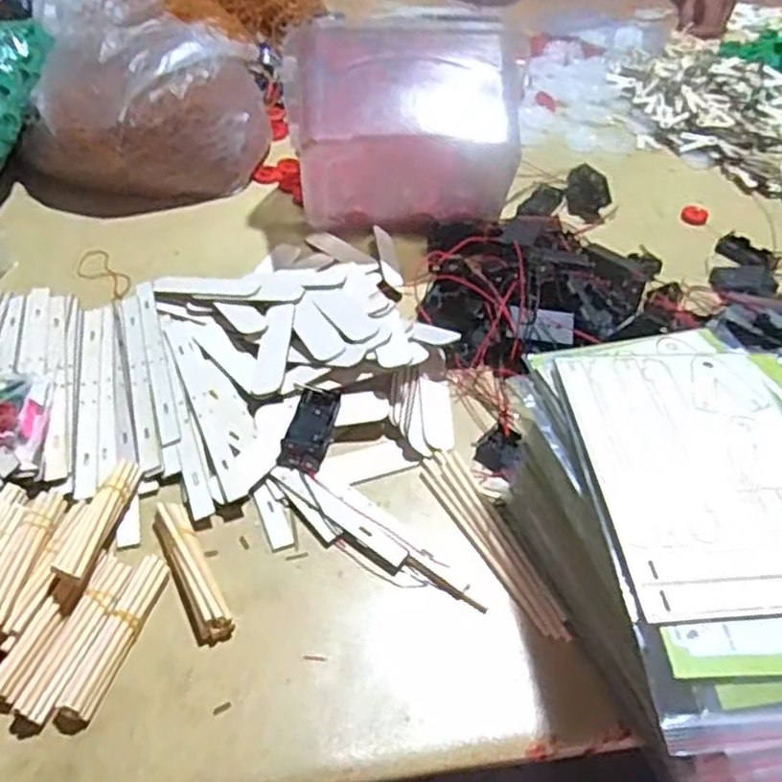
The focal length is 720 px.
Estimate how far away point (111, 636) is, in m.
0.431
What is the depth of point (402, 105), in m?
0.647
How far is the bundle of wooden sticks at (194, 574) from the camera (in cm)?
47.5
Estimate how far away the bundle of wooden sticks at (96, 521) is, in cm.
48.4
